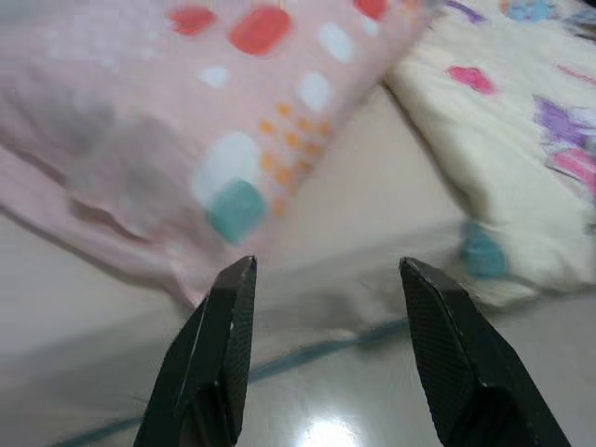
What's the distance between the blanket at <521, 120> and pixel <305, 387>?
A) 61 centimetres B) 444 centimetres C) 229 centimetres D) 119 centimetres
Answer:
A)
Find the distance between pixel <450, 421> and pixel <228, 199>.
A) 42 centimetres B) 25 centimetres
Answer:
B)
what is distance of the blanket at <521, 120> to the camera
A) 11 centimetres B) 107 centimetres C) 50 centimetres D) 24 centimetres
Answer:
C)
